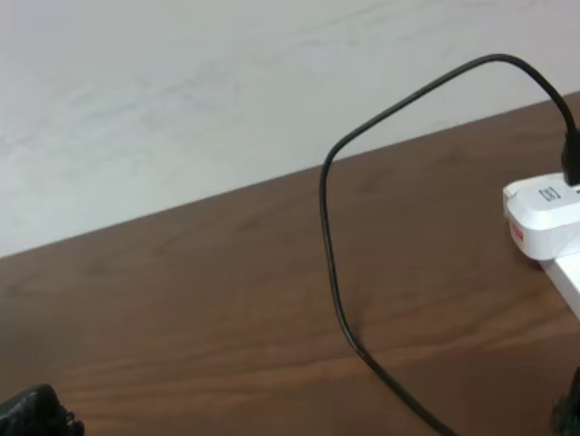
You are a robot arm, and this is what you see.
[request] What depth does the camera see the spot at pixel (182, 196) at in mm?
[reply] Around 637 mm
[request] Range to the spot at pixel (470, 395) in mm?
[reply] Around 273 mm
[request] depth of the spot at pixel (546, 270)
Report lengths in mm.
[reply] Around 327 mm
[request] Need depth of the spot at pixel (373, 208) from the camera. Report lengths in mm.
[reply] Around 483 mm
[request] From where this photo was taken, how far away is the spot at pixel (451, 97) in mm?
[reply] Around 573 mm
